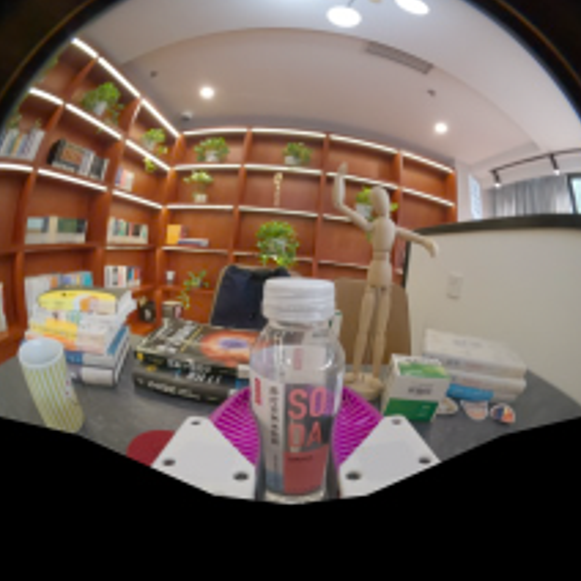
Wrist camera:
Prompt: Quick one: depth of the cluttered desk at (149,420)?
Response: 8.8 inches

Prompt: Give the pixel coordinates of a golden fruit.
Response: I don't see a golden fruit.

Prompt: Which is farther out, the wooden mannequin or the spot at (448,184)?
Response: the spot at (448,184)

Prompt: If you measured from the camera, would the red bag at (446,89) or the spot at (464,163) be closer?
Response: I don't see a red bag.

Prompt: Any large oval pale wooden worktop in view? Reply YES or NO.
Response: NO

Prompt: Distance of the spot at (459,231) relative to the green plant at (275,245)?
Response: 62.4 inches

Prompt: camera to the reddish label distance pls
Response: 3.7 inches

